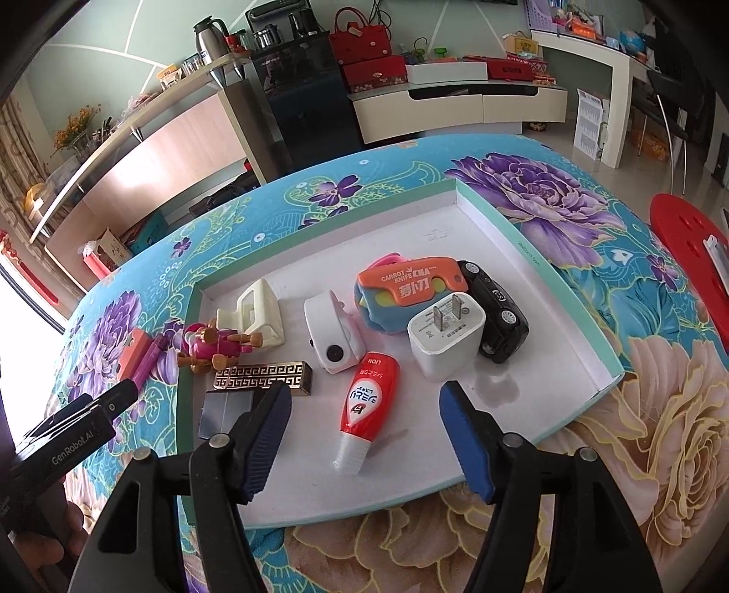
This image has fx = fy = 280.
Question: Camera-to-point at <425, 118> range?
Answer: Maybe 1069 millimetres.

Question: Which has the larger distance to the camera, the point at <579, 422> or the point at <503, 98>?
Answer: That would be the point at <503, 98>.

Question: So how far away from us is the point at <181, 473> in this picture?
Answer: I'd say 60 millimetres.

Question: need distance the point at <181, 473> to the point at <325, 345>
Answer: 107 millimetres

